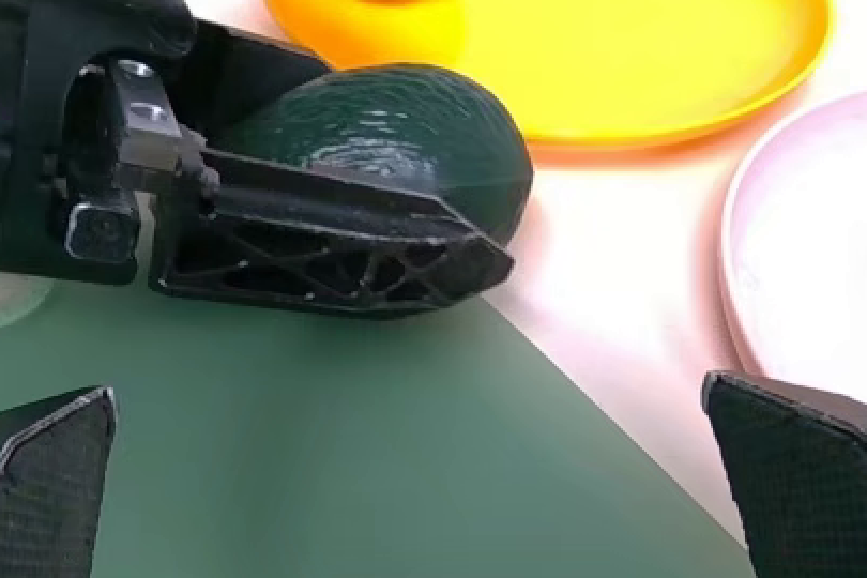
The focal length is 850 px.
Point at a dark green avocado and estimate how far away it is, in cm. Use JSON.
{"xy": [414, 125], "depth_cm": 18.6}
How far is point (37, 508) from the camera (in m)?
0.08
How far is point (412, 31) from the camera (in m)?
0.30
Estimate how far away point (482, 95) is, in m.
0.20
